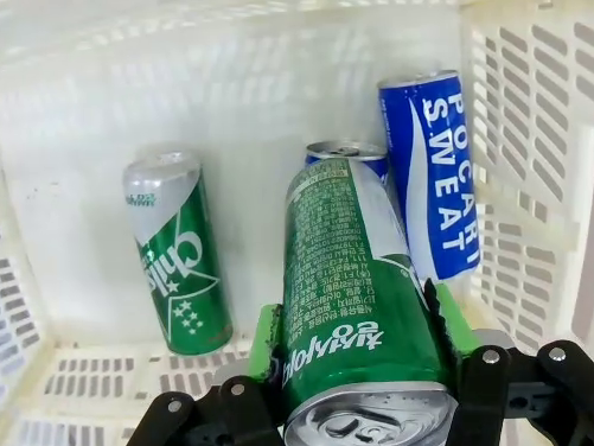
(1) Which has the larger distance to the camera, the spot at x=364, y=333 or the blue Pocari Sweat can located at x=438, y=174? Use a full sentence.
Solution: Ranking the spot at x=364, y=333 and the blue Pocari Sweat can located at x=438, y=174 by depth, the farther comes out as the blue Pocari Sweat can located at x=438, y=174.
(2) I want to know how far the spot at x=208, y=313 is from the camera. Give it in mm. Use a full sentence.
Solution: From where the picture was taken, the spot at x=208, y=313 is about 282 mm away.
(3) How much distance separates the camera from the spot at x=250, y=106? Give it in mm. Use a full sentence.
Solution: The depth of the spot at x=250, y=106 is 279 mm.
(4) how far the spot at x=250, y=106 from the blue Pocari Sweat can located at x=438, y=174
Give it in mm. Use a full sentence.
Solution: A string stretched from the spot at x=250, y=106 to the blue Pocari Sweat can located at x=438, y=174 would measure 130 mm.
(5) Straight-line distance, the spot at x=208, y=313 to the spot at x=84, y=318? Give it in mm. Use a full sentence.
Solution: Measured in 3D, the distance from the spot at x=208, y=313 to the spot at x=84, y=318 is 138 mm.
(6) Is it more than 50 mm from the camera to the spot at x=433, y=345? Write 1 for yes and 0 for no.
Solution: 1
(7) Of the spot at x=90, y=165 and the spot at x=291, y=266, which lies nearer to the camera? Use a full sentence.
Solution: Of the spot at x=90, y=165 and the spot at x=291, y=266, the camera is closer to the spot at x=291, y=266.
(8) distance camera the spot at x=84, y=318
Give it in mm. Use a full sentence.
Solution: The camera sees the spot at x=84, y=318 at a depth of 337 mm.
